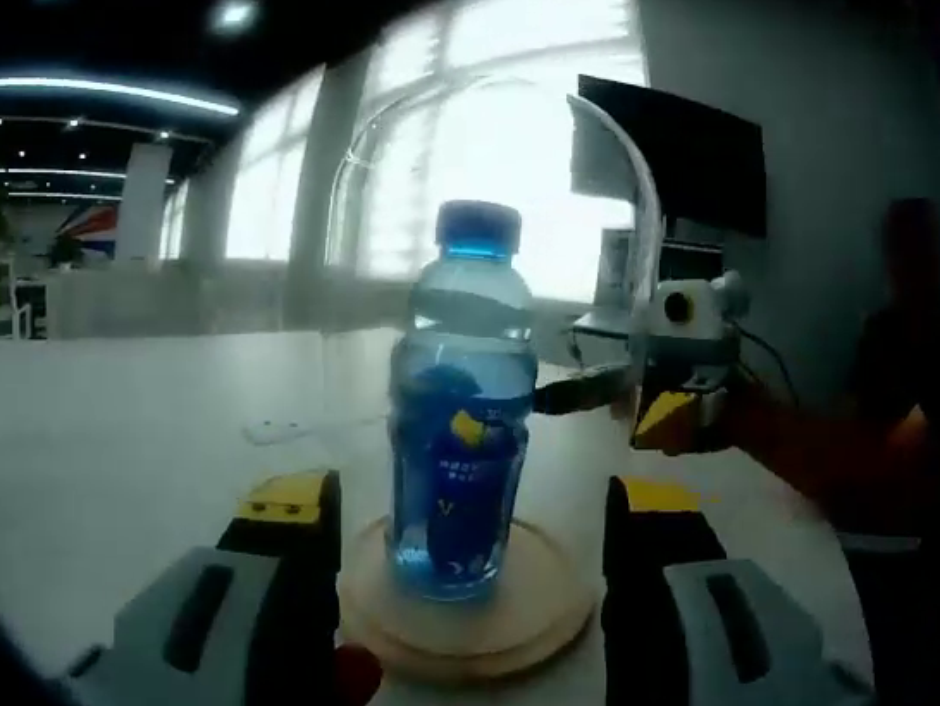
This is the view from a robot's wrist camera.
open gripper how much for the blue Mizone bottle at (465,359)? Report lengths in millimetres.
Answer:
Looks like 60 millimeters.
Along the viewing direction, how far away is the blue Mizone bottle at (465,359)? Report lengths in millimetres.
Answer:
It's 138 millimeters away.
